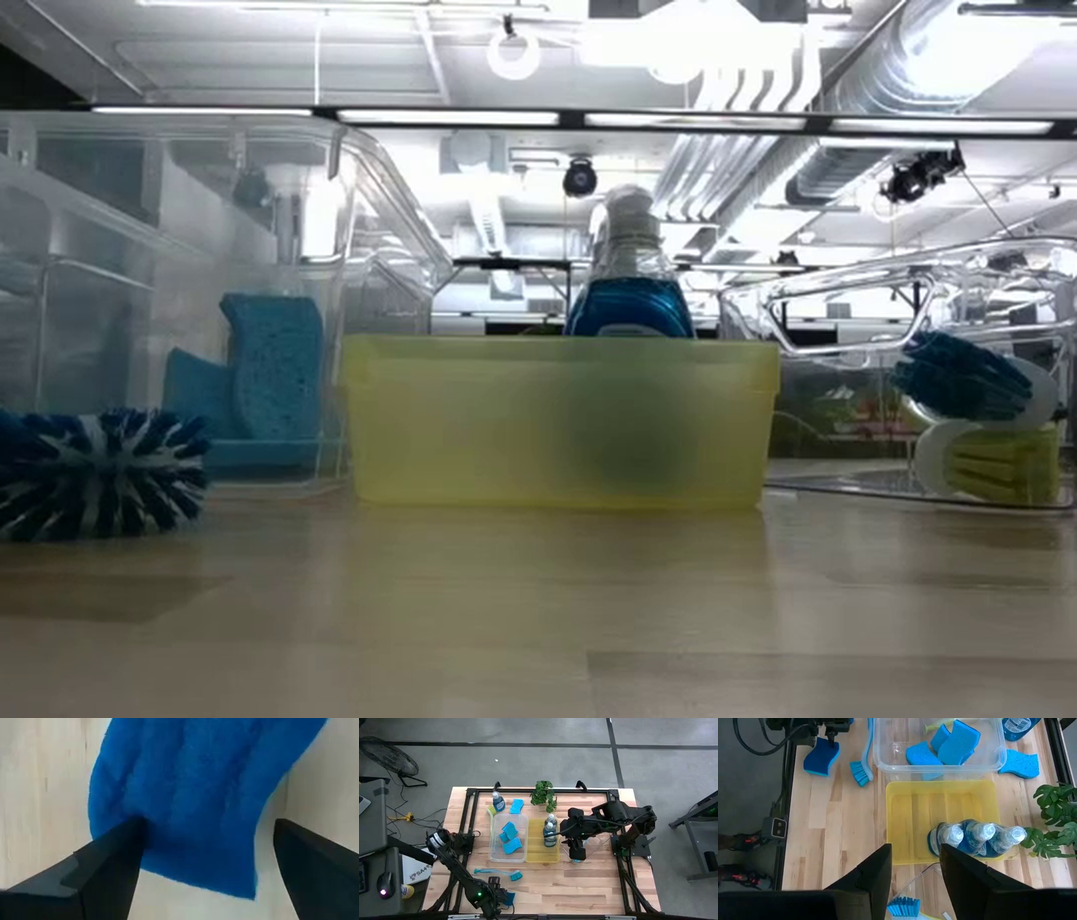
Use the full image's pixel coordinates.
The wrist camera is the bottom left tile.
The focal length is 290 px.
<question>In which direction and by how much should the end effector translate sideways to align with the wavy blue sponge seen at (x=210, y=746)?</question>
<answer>Left: 0.2cm</answer>
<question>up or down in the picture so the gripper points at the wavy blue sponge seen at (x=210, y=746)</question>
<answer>Up</answer>
